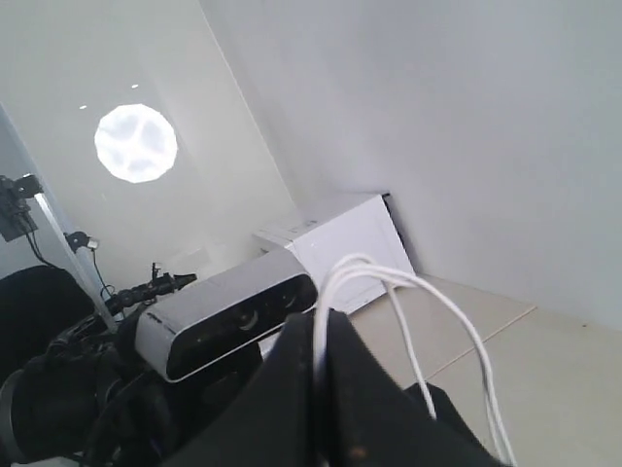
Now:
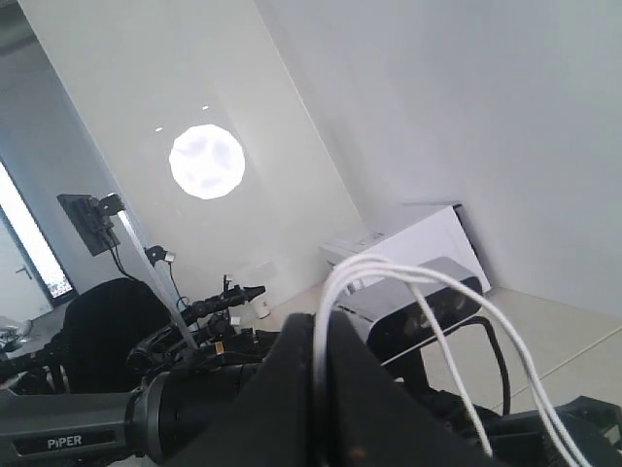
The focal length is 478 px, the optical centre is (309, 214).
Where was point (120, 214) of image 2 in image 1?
[38, 197]
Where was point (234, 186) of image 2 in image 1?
[166, 170]
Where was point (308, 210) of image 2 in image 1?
[242, 197]
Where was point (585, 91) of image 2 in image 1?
[503, 90]
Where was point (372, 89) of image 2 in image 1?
[307, 78]
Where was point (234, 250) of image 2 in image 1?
[164, 236]
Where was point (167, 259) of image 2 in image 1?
[90, 245]
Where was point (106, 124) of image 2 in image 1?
[23, 99]
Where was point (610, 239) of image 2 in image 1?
[521, 229]
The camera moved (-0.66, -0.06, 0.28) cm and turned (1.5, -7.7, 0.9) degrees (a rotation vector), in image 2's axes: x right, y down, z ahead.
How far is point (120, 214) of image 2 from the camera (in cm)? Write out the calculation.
Match in image 1: (38, 197)
Lens distortion: small
Without the rotation = (38, 197) rotated by (-1.5, 7.7, -0.9) degrees = (117, 214)
Disparity in x = 117 − 120 = -3 px, too small to triangulate
Depth by eye ≈ 137.5 cm
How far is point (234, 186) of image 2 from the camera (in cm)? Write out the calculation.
Match in image 1: (166, 170)
Lens distortion: small
Without the rotation = (166, 170) rotated by (-1.5, 7.7, -0.9) degrees = (233, 185)
Disparity in x = 233 − 234 = -1 px, too small to triangulate
Depth by eye ≈ 228.6 cm
